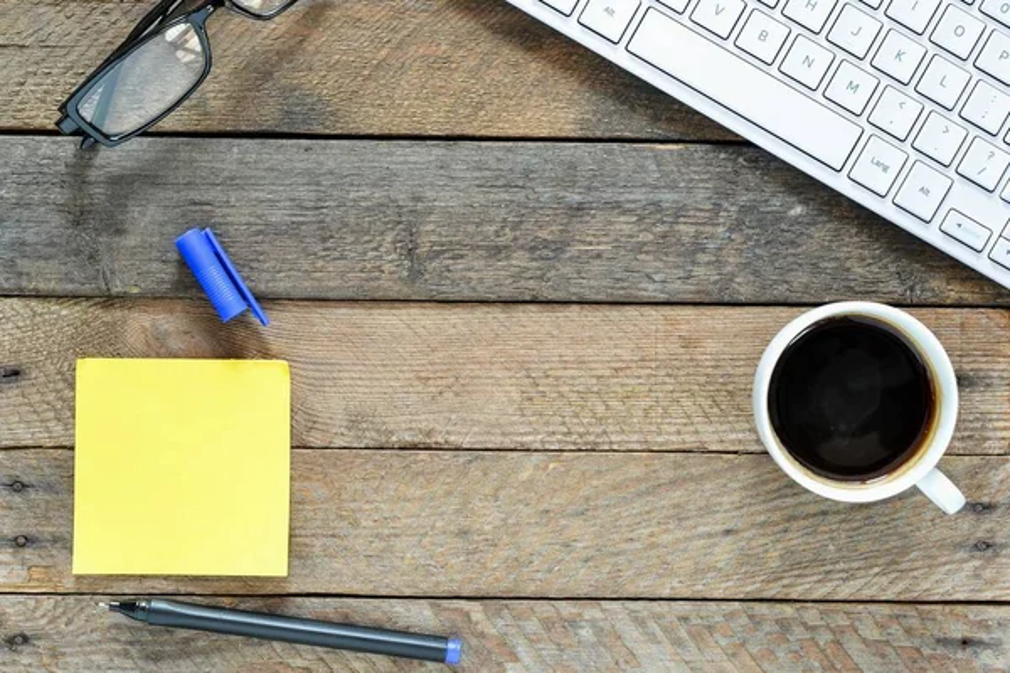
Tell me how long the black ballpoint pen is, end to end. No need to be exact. Around 13 centimetres
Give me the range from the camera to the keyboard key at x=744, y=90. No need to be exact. Around 60 centimetres
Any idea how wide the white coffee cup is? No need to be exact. Around 7 centimetres
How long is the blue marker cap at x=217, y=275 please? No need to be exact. Around 4 centimetres
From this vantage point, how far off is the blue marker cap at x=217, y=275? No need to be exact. Around 62 centimetres
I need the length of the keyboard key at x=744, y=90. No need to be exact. Around 9 centimetres
